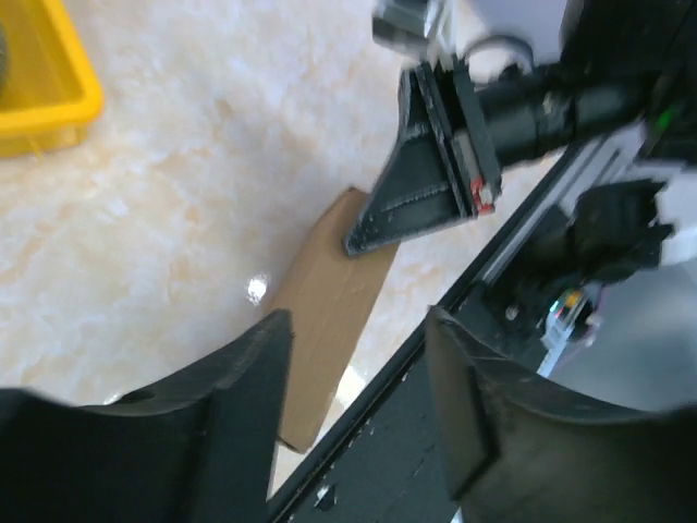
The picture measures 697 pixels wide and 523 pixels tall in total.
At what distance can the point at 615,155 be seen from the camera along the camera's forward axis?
65.9cm

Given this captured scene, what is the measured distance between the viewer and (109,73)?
0.35 meters

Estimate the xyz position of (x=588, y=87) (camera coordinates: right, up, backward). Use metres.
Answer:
(0.138, 0.102, -0.247)

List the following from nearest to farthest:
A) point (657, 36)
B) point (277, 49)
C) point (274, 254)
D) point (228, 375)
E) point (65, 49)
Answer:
1. point (228, 375)
2. point (657, 36)
3. point (65, 49)
4. point (274, 254)
5. point (277, 49)

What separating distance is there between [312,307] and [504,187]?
1.181ft

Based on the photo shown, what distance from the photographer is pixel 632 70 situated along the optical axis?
230 millimetres

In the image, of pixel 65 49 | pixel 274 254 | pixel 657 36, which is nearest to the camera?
pixel 657 36

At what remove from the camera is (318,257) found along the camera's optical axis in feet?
0.95

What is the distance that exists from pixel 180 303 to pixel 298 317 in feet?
0.39

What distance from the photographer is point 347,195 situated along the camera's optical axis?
1.034 ft

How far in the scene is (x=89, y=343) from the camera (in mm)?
296

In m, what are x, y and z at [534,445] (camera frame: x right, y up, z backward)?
(0.023, -0.023, -0.053)

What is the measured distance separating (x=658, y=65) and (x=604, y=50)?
0.04m

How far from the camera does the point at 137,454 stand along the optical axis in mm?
51

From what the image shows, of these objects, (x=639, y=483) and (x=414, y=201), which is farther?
(x=414, y=201)

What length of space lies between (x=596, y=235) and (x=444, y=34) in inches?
9.17

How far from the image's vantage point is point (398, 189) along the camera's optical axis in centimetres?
27.2

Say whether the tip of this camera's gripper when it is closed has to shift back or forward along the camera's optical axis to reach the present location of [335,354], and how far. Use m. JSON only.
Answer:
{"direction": "forward", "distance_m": 0.109}

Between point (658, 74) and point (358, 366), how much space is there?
0.973 feet

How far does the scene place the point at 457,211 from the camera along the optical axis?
0.868ft

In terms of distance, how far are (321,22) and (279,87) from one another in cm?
11.4

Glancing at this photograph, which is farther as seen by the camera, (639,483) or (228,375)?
(228,375)

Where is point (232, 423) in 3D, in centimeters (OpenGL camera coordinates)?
(-2.2, -3.0, -7.8)

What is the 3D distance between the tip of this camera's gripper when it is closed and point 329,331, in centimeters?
11.8

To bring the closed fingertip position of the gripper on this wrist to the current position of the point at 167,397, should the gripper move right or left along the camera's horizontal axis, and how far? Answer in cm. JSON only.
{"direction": "left", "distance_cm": 3.3}

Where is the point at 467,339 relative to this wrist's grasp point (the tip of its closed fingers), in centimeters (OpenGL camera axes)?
(2.9, -0.1, 3.9)
